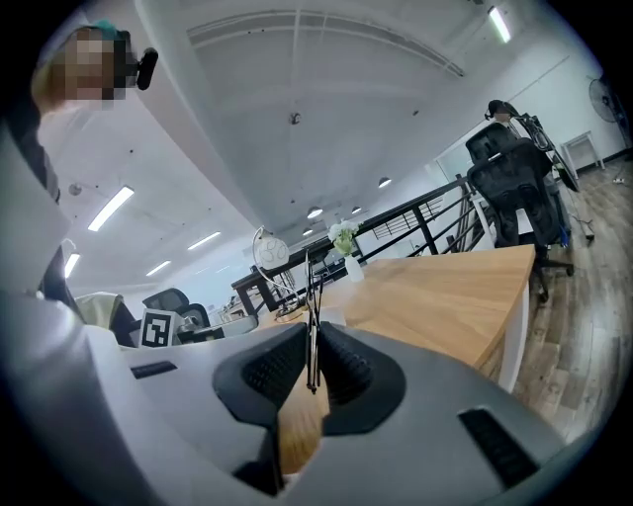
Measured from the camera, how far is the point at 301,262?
95.4 centimetres

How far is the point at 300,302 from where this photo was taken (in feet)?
1.95

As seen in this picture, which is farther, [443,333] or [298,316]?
[298,316]

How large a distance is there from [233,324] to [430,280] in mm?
464

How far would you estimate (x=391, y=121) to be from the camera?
276.6 centimetres

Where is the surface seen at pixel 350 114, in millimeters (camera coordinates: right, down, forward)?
(641, -2760, 2384)

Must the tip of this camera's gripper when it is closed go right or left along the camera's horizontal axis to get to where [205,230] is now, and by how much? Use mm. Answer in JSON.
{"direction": "left", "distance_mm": 3644}

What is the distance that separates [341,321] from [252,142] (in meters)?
3.10

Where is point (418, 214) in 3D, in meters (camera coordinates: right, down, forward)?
(0.892, -0.308, 1.173)

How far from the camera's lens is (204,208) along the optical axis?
3.42m

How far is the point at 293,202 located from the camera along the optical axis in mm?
4773

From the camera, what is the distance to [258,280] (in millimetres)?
890

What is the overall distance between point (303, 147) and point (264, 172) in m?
1.02

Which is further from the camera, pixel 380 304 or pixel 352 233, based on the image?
pixel 352 233

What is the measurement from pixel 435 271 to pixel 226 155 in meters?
3.25

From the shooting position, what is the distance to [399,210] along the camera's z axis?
1.06 m

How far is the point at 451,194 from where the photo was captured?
338.0 cm

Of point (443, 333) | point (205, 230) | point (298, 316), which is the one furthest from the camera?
point (205, 230)

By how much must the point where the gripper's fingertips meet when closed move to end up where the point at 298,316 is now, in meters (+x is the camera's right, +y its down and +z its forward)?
(-0.077, 0.220, 0.461)

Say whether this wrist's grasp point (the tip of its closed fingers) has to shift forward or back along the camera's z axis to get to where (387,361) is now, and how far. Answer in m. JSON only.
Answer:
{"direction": "back", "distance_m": 0.052}

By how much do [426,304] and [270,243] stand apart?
0.53 m

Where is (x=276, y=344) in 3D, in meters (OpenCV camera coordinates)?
(-0.023, 0.052, 0.072)

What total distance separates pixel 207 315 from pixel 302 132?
10.562 ft

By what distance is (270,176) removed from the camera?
326.0 cm

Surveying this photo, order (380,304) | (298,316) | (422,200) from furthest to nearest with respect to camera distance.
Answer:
(422,200) > (298,316) > (380,304)

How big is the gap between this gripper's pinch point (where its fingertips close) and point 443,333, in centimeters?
22.8

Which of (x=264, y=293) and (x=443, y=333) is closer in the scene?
(x=443, y=333)
